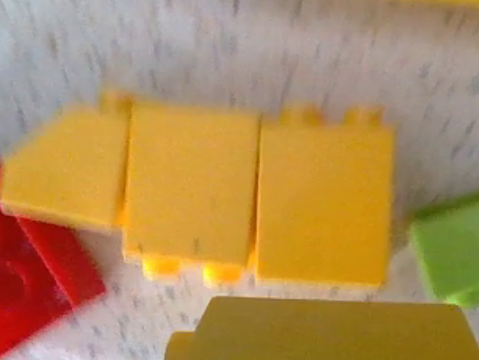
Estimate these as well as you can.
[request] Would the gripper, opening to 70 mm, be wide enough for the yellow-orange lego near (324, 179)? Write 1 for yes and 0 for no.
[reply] 1
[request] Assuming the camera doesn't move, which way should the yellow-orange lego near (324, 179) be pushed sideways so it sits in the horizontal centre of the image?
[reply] left
